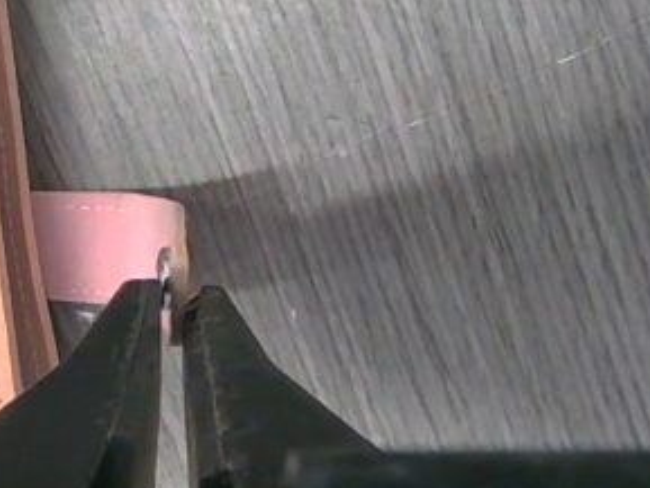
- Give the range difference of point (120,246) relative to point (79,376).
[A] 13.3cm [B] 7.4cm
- B
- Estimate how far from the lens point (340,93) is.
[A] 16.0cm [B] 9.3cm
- A
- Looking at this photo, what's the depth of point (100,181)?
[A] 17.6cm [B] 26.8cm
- A
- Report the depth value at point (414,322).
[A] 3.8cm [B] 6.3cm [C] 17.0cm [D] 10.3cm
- C
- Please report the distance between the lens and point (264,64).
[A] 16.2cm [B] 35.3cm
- A
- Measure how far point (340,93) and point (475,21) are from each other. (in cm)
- 2.4cm
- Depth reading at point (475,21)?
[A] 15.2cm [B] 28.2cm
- A
